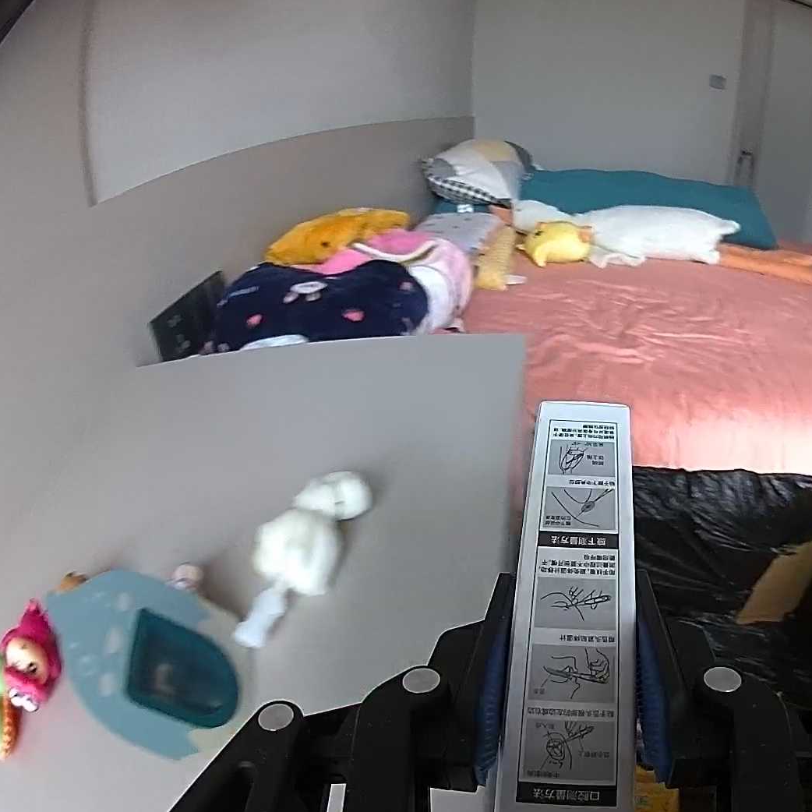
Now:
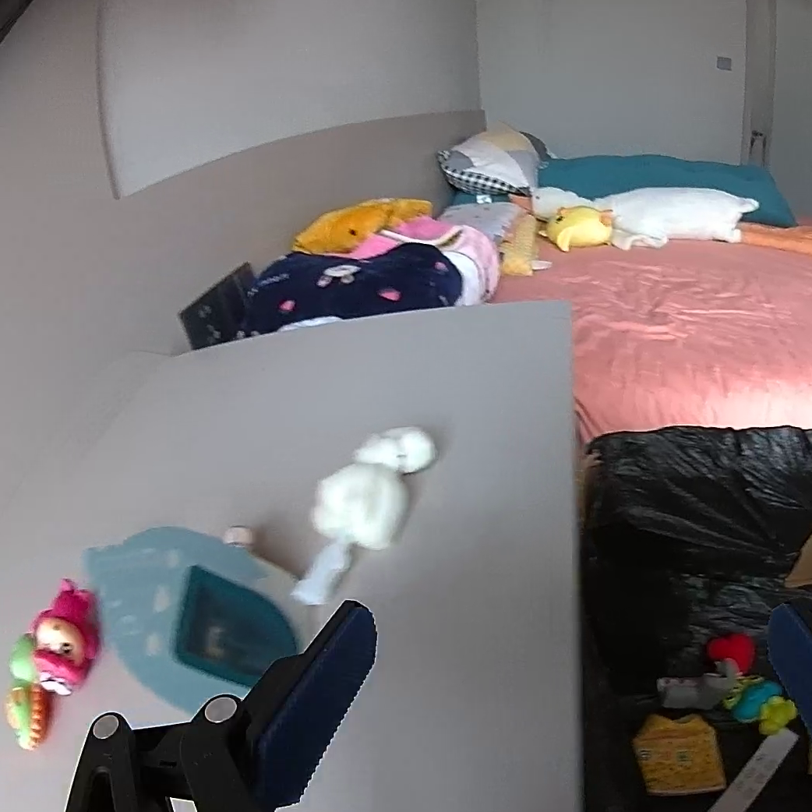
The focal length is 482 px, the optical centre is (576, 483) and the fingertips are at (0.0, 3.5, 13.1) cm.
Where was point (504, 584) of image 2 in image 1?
[426, 636]
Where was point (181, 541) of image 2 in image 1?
[131, 584]
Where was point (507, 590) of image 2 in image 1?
[428, 642]
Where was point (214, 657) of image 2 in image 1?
[163, 693]
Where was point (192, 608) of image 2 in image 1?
[141, 649]
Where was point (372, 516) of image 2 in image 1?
[307, 562]
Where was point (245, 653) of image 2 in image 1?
[189, 691]
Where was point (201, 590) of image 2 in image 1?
[149, 632]
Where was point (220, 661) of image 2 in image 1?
[167, 697]
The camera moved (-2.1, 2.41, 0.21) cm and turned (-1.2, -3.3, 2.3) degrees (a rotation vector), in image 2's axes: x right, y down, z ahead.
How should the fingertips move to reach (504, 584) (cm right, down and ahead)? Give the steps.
Same point in image 1: (426, 636)
Lens distortion: too large to triangulate
Depth by eye ≈ 20.1 cm
Right of the camera = (x - centre x) × depth / focal length = (504 - 576) × 20.1 / 482 = -3.0 cm
Down from the camera = (y - centre y) × depth / focal length = (584 - 483) × 20.1 / 482 = 4.2 cm
Offset = (right, down, depth) - fingertips = (-3.0, 4.2, 20.1) - (0.0, 3.5, 13.1) = (-3.0, 0.7, 7.0) cm
Between the fingers? no
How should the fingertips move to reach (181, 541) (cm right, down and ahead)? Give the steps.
Same point in image 1: (131, 584)
Lens distortion: too large to triangulate
Depth by eye ≈ 14.3 cm
Right of the camera ≈ -15.8 cm
Down from the camera ≈ 2.4 cm
Offset = (right, down, depth) - fingertips = (-15.8, 2.4, 14.3) - (0.0, 3.5, 13.1) = (-15.8, -1.1, 1.2) cm
Between the fingers? no
